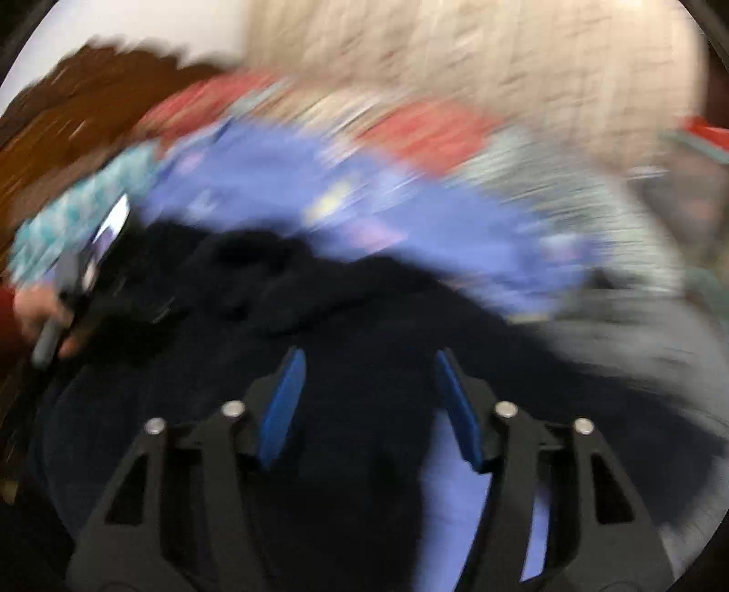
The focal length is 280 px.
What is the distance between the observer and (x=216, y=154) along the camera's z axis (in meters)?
0.568

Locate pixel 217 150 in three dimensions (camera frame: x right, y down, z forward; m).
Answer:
(-0.380, -0.358, 0.571)

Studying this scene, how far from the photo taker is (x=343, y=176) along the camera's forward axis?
1.694 feet

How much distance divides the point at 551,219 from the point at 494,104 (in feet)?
2.290

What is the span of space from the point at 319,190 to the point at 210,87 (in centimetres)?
77.4

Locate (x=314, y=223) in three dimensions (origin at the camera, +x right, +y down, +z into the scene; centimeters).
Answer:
(-9.7, -12.4, 48.9)

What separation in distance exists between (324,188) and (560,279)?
46.3cm

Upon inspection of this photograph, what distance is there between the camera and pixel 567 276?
0.400 m

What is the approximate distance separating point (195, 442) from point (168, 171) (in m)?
0.799

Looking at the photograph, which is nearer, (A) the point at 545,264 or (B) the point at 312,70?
(A) the point at 545,264

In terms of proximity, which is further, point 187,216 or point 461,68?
point 461,68

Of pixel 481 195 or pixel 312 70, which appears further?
pixel 312 70

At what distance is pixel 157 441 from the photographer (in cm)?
5.7

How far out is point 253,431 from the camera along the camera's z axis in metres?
0.071

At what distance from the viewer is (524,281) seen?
0.412m

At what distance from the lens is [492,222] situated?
446 mm

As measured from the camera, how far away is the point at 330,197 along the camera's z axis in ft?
1.636
